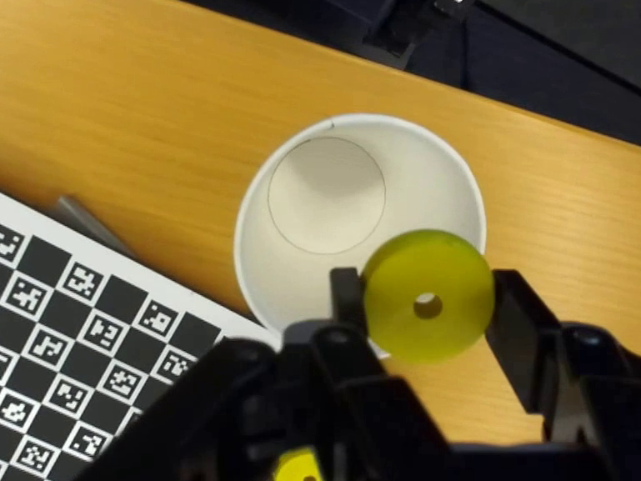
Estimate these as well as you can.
Which has the lower depth value, the spot at (364, 10) or the spot at (268, 259)? -> the spot at (268, 259)
How far away does the white cup at (325, 197) sit from the point where this was shot (cm)? Roughly is fine. -> 31 cm
Give me the depth of the spot at (2, 201). Answer in cm. Roughly is fine. -> 28 cm
What depth would a depth sensor at the camera report for the spot at (167, 313) (cm)? Roughly is fine. -> 30 cm
From where this photo was taken, how far away is the spot at (173, 404) (cm)? Roughly is fine. -> 10 cm
Need depth of the spot at (245, 87) from the camera. Answer in cm. Roughly is fine. -> 30 cm
How far does the camera sit from the spot at (61, 25) (cm)? Roughly is fine. -> 29 cm
